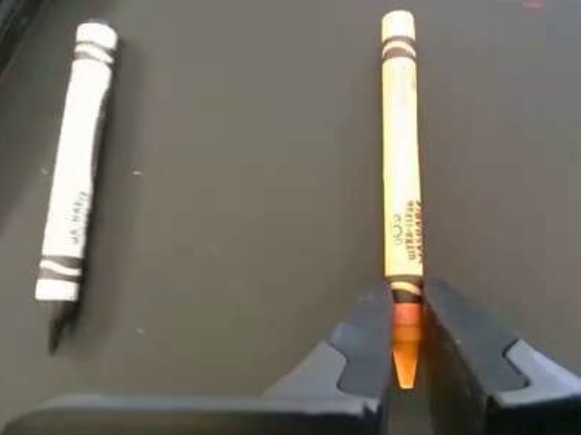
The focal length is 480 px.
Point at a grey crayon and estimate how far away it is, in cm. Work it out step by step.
Position in the image: (75, 173)
Edge pixels: (50, 353), (97, 21)
Apparent size = √((97 − 50)² + (353 − 21)²) = 335 px
True size ≈ 9.1 cm
Depth = focal length × true size ÷ apparent size = 480 × 9.1 ÷ 335 = 13.0 cm
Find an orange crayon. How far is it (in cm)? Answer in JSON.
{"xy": [401, 173], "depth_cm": 11.0}
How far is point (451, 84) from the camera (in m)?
0.12
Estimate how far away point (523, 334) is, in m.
0.11
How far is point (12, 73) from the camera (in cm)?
14.1
